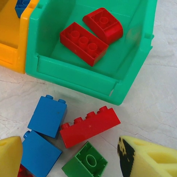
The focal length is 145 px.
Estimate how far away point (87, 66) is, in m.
0.210
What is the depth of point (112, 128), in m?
0.181
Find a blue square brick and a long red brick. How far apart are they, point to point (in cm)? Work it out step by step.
Blue square brick: at (48, 116), depth ≈ 15.7 cm
Long red brick: at (90, 126), depth ≈ 15.2 cm
Gap across the image ≈ 4.6 cm
Depth gap = 15.7 − 15.2 = 0.5 cm
Total distance = √(gap across the image² + depth gap²) = √(4.6² + 0.5²) = 4.6 cm
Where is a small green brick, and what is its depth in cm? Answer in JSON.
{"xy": [85, 164], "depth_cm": 14.8}
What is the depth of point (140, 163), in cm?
6.5
